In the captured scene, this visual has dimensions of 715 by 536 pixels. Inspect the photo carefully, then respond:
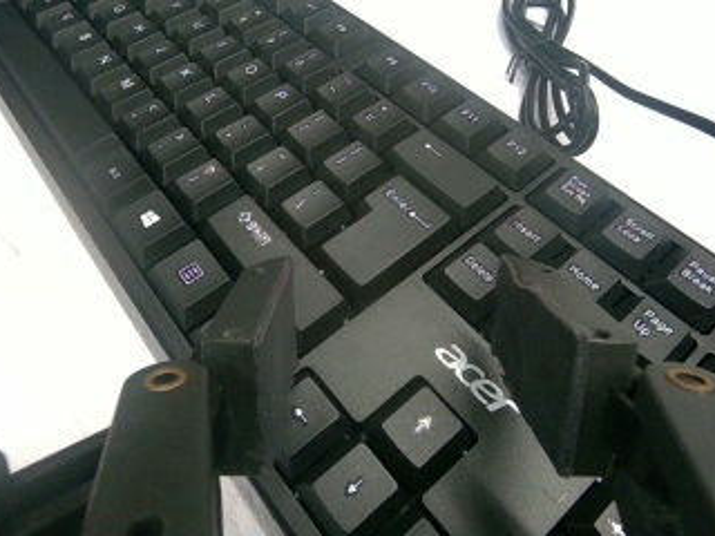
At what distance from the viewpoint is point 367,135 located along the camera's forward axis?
0.15 meters

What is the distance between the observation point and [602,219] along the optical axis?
137 millimetres

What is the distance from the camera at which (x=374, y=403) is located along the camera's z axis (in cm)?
11.2

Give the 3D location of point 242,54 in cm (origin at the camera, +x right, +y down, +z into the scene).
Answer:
(-4.2, -7.8, 17.7)

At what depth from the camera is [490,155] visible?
148mm

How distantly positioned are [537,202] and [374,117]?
0.06 meters

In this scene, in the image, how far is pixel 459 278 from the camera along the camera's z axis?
12.5 centimetres

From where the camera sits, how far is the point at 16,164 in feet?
0.58

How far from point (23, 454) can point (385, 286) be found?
10.1 centimetres

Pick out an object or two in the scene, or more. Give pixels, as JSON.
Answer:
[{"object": "coiled cable", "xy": [550, 85]}]

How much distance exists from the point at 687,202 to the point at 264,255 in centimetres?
14.4

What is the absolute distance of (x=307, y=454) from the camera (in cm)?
10.5

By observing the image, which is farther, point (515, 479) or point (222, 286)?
point (222, 286)

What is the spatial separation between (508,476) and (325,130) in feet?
0.36

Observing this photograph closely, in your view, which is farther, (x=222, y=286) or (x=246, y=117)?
(x=246, y=117)

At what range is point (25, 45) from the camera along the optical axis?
187mm

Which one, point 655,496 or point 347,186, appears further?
point 347,186

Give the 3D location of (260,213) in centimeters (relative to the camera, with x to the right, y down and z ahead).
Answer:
(-2.8, -1.6, 13.7)
